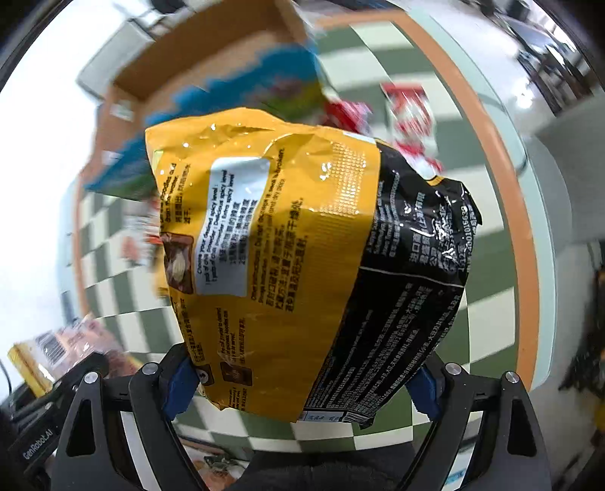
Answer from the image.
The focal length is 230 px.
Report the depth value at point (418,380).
about 3 in
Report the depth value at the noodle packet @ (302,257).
about 2 in
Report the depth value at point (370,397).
about 3 in
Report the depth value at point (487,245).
about 6 in
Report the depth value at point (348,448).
about 7 in
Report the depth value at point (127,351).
about 10 in
